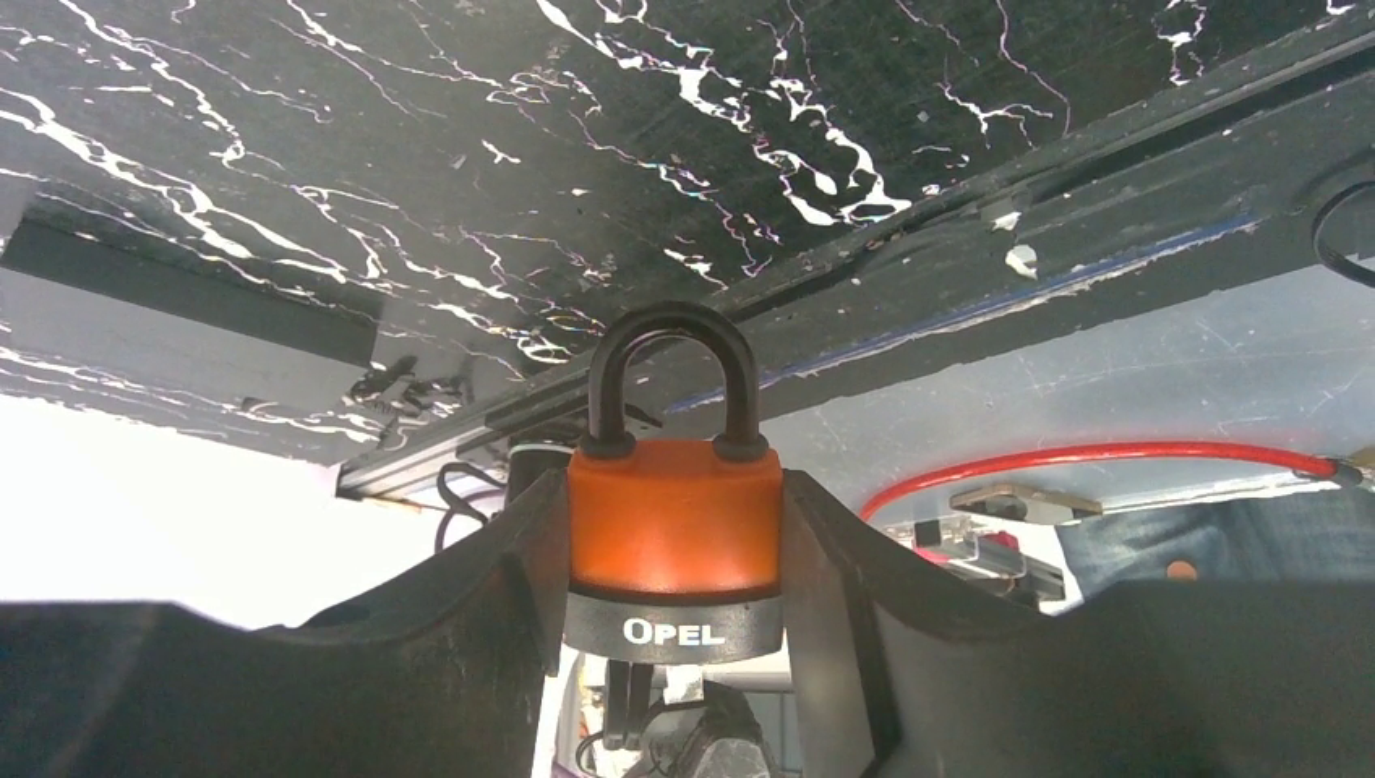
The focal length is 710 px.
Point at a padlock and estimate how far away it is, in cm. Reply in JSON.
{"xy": [675, 501], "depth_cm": 13.3}
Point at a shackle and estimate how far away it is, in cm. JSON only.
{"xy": [670, 320], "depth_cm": 13.3}
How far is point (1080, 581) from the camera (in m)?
0.974
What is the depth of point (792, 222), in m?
0.303
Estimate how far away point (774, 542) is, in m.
0.140
